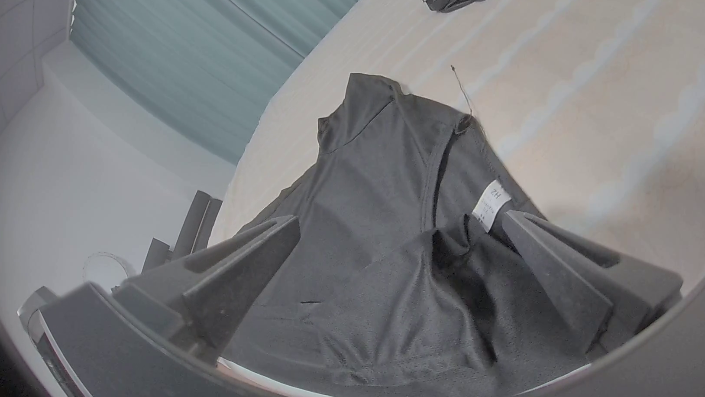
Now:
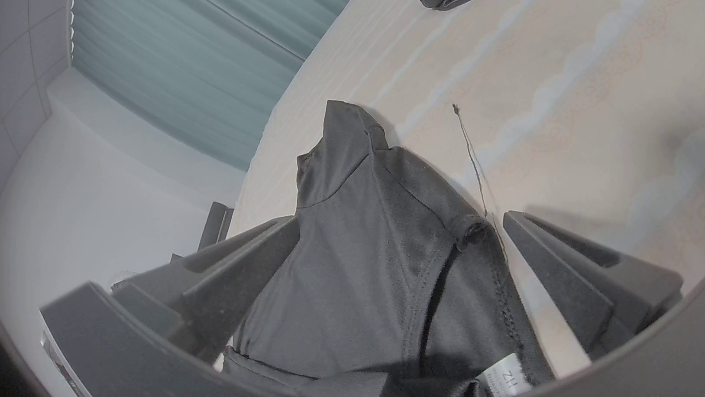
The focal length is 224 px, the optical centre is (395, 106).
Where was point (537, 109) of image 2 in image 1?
[500, 62]
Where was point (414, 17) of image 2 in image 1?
[422, 16]
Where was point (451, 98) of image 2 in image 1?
[449, 63]
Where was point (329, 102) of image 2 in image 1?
[352, 74]
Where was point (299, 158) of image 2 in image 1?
[320, 120]
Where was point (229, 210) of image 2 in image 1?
[214, 200]
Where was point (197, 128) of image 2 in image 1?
[190, 115]
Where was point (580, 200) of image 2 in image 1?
[522, 98]
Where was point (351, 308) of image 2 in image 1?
[376, 203]
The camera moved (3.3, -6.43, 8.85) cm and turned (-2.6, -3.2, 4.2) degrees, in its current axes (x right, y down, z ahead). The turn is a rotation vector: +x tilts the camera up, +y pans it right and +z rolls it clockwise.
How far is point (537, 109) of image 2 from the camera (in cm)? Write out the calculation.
Match in image 1: (500, 62)
Lens distortion: too large to triangulate
Depth ≈ 11.7 cm
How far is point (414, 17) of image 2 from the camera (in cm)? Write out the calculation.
Match in image 1: (422, 16)
Lens distortion: small
Corrected for the turn = (422, 16) rotated by (2.6, 3.2, -4.2) degrees = (428, 1)
Parallax in y = 1 − 17 = -16 px
Pixels from centre = 1 − 106 = -105 px
Depth = (focal length × move down − pixels from centre × move ahead) ÷ parallax = (224 × (-6.43) − (-105) × 8.85) ÷ (-16) = (-1440.32 − (-929.25)) ÷ (-16) = -511.07 ÷ (-16) = 31.9 cm
